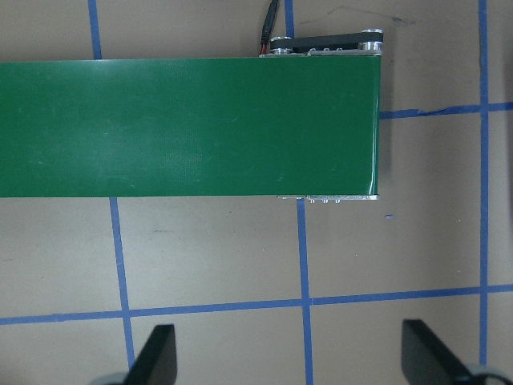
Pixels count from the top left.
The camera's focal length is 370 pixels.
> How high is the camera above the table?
approx. 47.7 centimetres
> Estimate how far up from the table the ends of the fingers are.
approx. 32.6 centimetres
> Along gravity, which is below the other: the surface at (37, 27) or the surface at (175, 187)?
the surface at (37, 27)
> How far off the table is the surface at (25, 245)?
approx. 0.0 centimetres
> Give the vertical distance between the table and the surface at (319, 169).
approx. 7.0 centimetres
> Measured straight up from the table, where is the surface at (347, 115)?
approx. 6.8 centimetres
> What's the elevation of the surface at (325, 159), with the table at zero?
approx. 6.9 centimetres
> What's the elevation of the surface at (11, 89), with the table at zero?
approx. 6.9 centimetres
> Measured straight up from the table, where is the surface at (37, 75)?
approx. 6.8 centimetres
